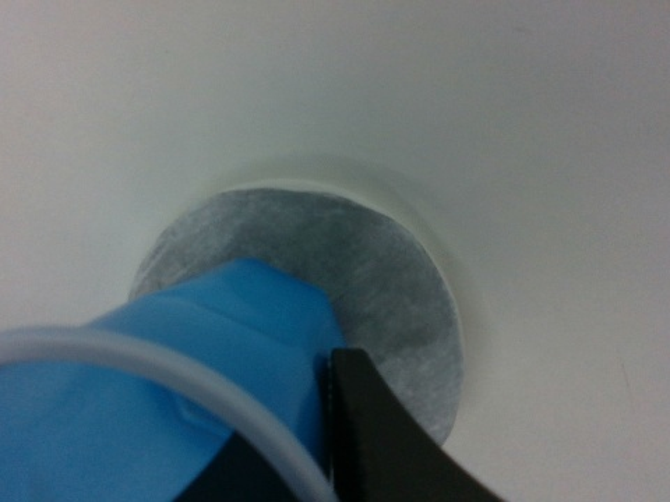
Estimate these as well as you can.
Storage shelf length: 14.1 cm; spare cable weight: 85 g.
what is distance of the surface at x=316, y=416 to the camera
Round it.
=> 5 inches.
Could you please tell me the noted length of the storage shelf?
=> The storage shelf is noted as 14.1 cm long.
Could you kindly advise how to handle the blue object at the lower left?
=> Please grip it gently but firmly by its sides and move it slowly, so that it does not slip or get squeezed out of shape.
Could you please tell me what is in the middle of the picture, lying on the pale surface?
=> It is a round, grey, disc-like item with a pale edge.
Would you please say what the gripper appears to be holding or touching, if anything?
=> The dark gripper part appears to be up against a smooth blue object with a pale curved band in front of it.
